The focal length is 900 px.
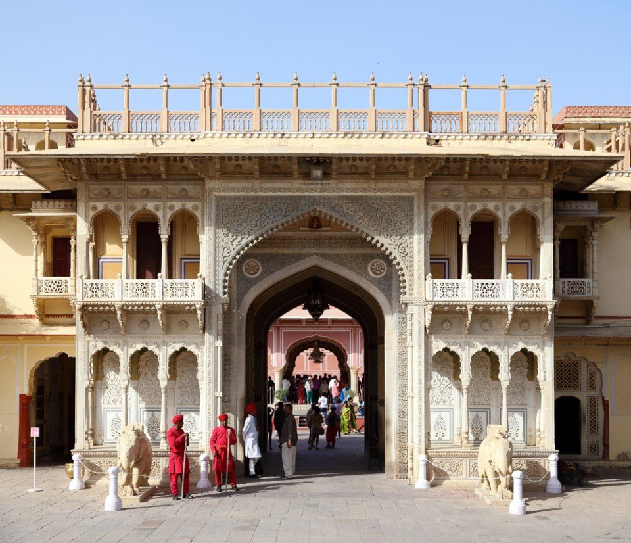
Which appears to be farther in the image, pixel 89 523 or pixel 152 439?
pixel 152 439

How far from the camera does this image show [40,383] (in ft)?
69.6

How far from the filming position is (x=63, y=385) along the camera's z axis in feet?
74.7

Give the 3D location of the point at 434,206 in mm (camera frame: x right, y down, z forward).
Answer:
(2303, -1257, 17516)

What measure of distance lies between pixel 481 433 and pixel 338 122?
22.1 ft

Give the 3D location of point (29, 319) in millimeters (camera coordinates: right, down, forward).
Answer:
(-6216, 1037, 19641)

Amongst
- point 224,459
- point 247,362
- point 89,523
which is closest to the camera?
point 89,523

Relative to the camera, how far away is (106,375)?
17875mm

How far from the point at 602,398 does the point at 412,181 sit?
655 centimetres

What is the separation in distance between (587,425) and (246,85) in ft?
33.5

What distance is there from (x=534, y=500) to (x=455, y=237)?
5455 mm

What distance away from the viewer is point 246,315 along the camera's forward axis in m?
18.4

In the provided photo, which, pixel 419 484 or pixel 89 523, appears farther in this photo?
pixel 419 484

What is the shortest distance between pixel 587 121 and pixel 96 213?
13.0 m

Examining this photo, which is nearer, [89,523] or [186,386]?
[89,523]

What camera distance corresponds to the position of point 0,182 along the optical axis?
20000 mm

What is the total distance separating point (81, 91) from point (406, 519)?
411 inches

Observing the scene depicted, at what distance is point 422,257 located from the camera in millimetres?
17438

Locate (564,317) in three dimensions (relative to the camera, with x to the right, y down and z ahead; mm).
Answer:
(5350, 982, 19406)

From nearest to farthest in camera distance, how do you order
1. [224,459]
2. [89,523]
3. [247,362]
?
[89,523] < [224,459] < [247,362]

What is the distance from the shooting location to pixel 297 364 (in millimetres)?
44812

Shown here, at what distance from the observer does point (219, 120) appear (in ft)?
58.8

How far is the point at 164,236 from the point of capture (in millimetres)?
17344
